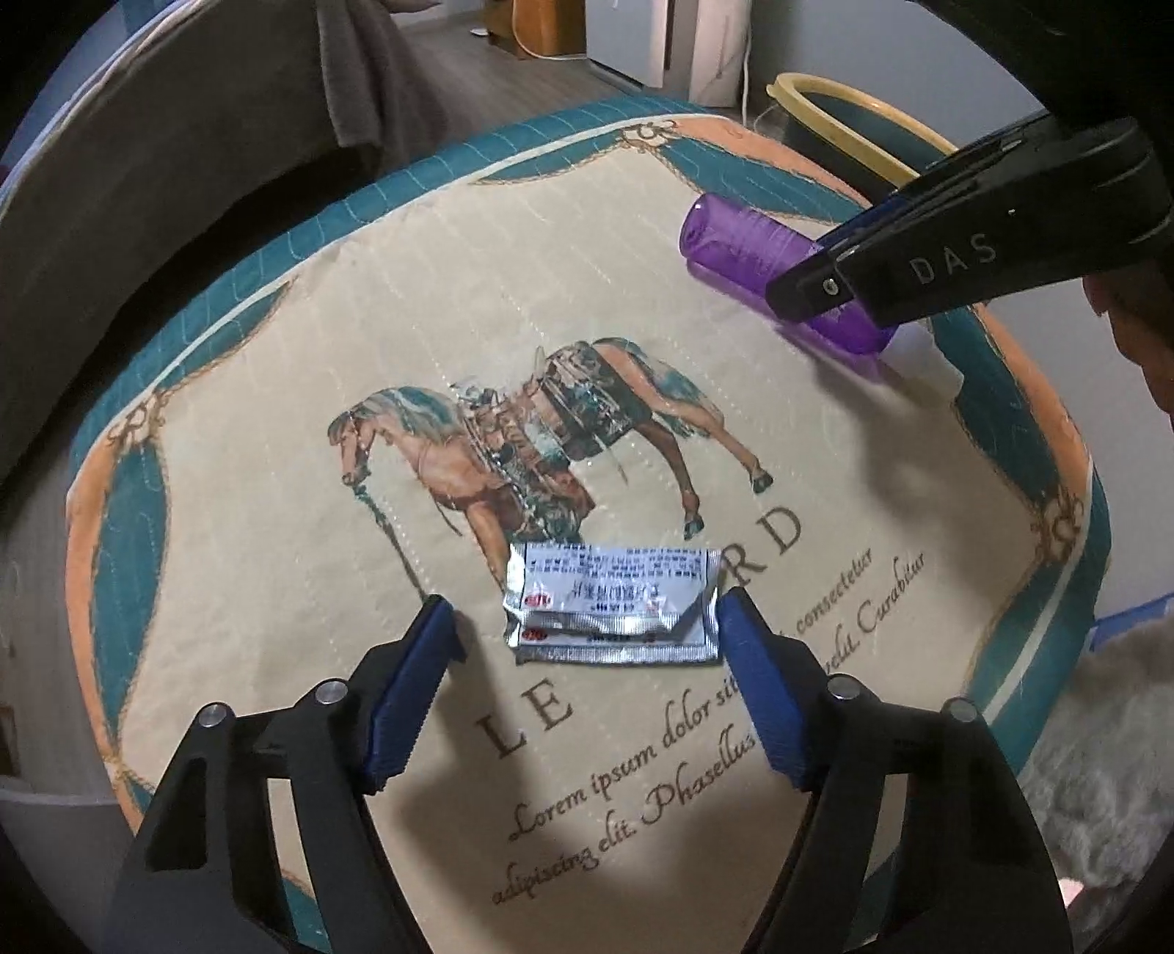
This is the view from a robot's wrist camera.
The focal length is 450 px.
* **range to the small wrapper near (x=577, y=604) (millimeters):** 111
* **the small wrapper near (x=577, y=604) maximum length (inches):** 2.2
